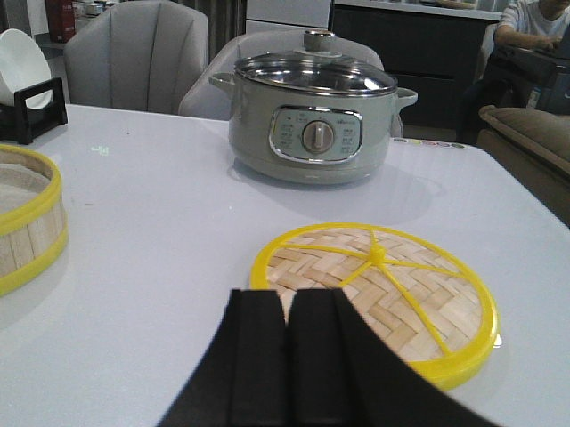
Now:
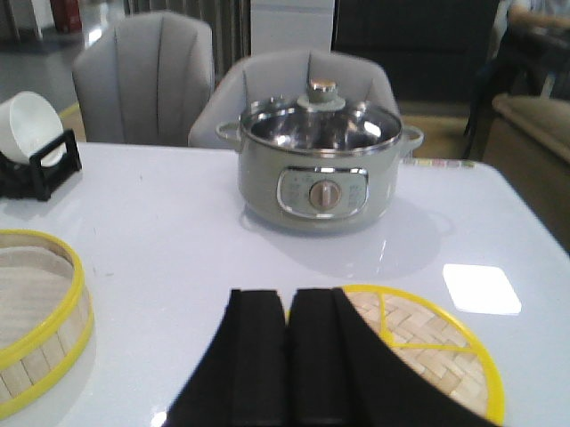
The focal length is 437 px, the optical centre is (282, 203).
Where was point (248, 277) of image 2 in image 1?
[234, 215]
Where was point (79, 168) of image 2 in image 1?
[64, 122]
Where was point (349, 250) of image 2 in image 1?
[339, 200]
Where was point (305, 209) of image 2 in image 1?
[297, 152]
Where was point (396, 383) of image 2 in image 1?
on the gripper
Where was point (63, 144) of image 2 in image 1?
[50, 91]
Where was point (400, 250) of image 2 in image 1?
[391, 203]
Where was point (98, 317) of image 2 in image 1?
[74, 236]
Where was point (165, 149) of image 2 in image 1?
[154, 112]
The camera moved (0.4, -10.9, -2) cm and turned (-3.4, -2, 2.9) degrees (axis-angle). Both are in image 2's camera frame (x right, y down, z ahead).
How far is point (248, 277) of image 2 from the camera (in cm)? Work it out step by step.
In image 1: (234, 215)
Lens distortion: small
Without the rotation = (234, 215) rotated by (3.4, 2, -2.9) degrees = (249, 191)
Parallax in y = 191 − 277 = -86 px
Pixels from centre = 191 − 203 = -12 px
Depth = (focal length × move down − pixels from centre × move ahead) / parallax = (437 × (-10.9) − (-12) × (-2)) / (-86) = (-4763.3 − 24) / (-86) = -4787.3 / (-86) = 55.7 cm
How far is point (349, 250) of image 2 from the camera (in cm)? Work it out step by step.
In image 1: (339, 200)
Lens distortion: small
Without the rotation = (339, 200) rotated by (3.4, 2, -2.9) degrees = (354, 171)
Parallax in y = 171 − 250 = -79 px
Pixels from centre = 171 − 203 = -32 px
Depth = (focal length × move down − pixels from centre × move ahead) / parallax = (437 × (-10.9) − (-32) × (-2)) / (-79) = (-4763.3 − 64) / (-79) = -4827.3 / (-79) = 61.1 cm
